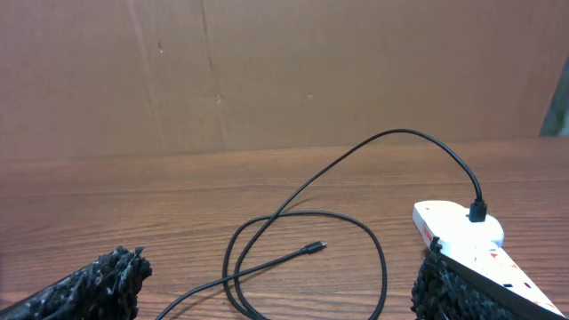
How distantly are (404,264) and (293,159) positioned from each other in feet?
1.022

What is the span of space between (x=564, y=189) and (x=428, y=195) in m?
0.194

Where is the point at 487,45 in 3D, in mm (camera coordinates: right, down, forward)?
(388, -213, 538)

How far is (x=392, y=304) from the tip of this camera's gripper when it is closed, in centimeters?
23.9

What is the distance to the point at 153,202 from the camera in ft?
1.580

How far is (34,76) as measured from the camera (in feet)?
1.999

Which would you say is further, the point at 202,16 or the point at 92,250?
the point at 202,16

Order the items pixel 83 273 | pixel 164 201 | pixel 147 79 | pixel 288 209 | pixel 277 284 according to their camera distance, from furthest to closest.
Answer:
pixel 147 79, pixel 164 201, pixel 288 209, pixel 277 284, pixel 83 273

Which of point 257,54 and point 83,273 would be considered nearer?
point 83,273

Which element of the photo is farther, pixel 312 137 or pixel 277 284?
pixel 312 137

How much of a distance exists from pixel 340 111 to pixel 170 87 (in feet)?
1.182

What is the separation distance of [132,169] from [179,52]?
0.861ft

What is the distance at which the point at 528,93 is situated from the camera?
22.51 inches

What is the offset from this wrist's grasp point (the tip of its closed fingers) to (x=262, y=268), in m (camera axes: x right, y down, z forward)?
(-0.022, 0.091, 0.238)

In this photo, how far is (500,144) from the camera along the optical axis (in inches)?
22.63

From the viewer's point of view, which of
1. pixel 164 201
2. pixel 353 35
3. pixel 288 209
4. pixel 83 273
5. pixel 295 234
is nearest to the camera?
pixel 83 273

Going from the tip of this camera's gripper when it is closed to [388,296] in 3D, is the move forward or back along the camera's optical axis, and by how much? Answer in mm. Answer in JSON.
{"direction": "forward", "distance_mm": 193}

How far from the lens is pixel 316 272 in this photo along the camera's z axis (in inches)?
12.70

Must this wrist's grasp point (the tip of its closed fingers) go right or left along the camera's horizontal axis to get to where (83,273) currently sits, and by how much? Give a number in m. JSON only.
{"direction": "left", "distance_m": 0.051}

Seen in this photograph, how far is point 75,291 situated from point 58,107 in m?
0.739

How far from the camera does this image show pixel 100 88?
61.3 cm

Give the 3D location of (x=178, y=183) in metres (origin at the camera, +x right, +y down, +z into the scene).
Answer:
(-0.192, 0.046, 0.533)

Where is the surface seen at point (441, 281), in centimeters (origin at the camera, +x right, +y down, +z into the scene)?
(4.6, 3.5, 8.3)

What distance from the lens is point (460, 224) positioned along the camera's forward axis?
291 millimetres

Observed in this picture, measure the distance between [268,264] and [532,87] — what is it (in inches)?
24.42

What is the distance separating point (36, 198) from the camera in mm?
524

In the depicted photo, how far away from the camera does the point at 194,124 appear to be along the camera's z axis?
2.088 ft
